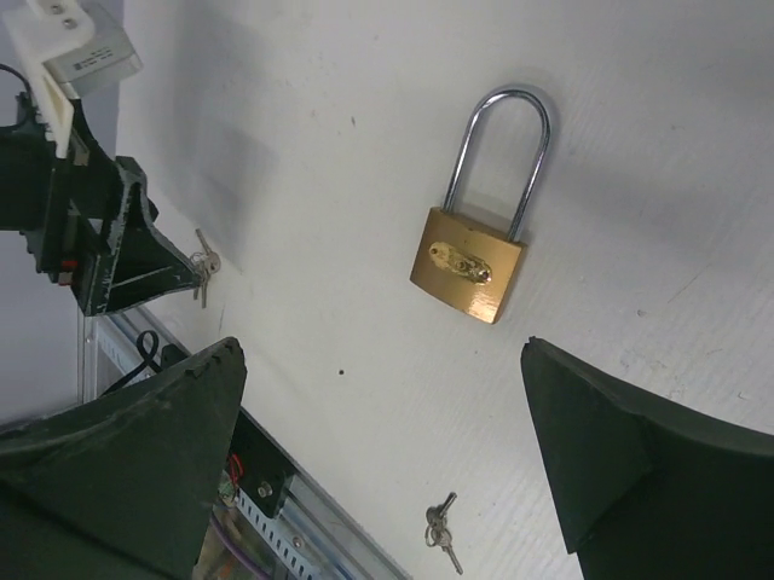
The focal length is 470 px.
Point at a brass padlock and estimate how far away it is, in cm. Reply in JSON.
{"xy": [466, 262], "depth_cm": 24.6}
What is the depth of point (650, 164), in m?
0.201
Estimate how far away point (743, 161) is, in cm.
18.2
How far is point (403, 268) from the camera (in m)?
0.290
